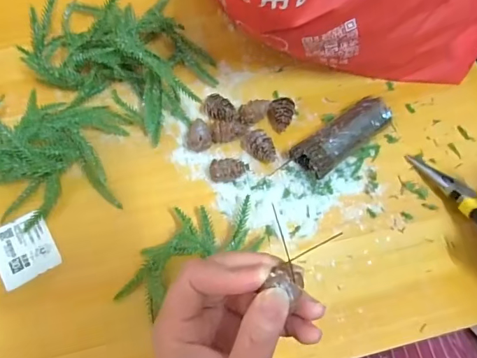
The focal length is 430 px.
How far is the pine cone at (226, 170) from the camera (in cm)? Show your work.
Edge pixels: (209, 170), (249, 170)
Physical span ≈ 3.7 cm
Span in the image = 249 - 209 = 40 px
Depth = focal length · physical span / span in the image = 430 · 3.7 / 40 = 39.8 cm
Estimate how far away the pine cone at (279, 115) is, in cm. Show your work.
Edge pixels: (280, 97), (280, 133)
Physical span ≈ 3.6 cm
Span in the image = 133 - 97 = 36 px
Depth = focal length · physical span / span in the image = 430 · 3.6 / 36 = 43.0 cm
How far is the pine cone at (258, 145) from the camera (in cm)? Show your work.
Edge pixels: (246, 133), (274, 160)
Physical span ≈ 3.8 cm
Span in the image = √((274 - 246)² + (160 - 133)²) = 39 px
Depth = focal length · physical span / span in the image = 430 · 3.8 / 39 = 41.9 cm
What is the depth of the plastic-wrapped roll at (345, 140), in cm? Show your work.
Edge pixels: (300, 166), (382, 100)
Physical span ≈ 10.2 cm
Span in the image = √((382 - 300)² + (166 - 100)²) = 105 px
Depth = focal length · physical span / span in the image = 430 · 10.2 / 105 = 41.8 cm
